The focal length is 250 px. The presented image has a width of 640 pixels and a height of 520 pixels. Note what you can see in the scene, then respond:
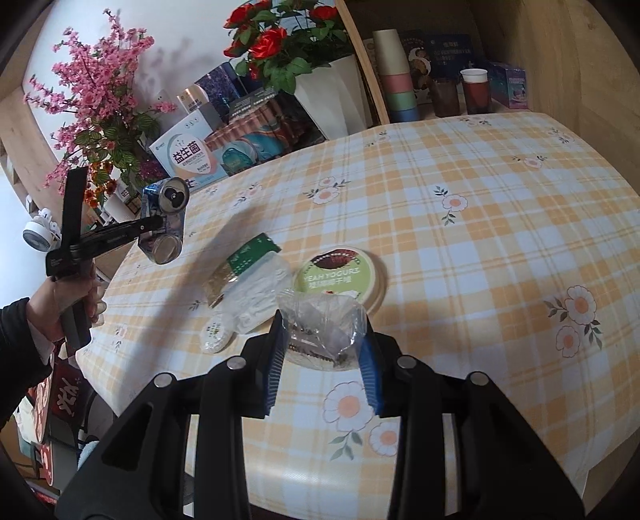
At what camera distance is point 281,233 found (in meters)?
0.32

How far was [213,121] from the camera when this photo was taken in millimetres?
584

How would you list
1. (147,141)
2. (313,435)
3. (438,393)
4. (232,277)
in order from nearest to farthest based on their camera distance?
(438,393)
(313,435)
(232,277)
(147,141)

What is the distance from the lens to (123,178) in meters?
0.87

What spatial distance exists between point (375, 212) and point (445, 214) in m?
0.08

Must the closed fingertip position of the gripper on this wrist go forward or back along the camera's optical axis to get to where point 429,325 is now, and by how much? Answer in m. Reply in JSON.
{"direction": "forward", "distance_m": 0.041}

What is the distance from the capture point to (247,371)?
7.6 cm

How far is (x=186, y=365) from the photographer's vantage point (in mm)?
229

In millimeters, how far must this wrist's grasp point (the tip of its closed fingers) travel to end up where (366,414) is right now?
82

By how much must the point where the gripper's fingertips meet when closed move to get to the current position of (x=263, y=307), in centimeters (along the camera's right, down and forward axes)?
(-5.5, 1.1, 9.5)

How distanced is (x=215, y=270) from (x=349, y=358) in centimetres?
26.1

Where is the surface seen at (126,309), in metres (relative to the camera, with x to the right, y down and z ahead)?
(-0.387, 0.107, 0.370)

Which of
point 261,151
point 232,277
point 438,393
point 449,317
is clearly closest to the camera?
point 438,393

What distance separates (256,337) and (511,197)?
290 millimetres

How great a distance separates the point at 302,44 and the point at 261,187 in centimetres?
30.3

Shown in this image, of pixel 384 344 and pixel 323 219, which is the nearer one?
pixel 384 344

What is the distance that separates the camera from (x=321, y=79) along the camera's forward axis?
39.7cm

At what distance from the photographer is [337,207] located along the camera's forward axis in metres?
0.31

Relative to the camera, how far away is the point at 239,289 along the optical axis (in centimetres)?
24.9

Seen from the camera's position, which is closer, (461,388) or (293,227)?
(461,388)

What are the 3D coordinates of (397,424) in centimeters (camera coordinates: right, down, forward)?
(5.1, 11.3, 13.2)

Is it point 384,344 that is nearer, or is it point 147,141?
point 384,344

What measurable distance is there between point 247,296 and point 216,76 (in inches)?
27.57

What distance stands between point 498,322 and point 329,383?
13.9 centimetres

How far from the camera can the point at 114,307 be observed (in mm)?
405

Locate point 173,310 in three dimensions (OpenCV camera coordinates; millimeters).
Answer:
(-211, 78, 304)

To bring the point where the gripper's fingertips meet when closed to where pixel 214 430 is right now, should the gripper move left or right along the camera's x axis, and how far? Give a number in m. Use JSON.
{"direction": "left", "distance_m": 0.029}
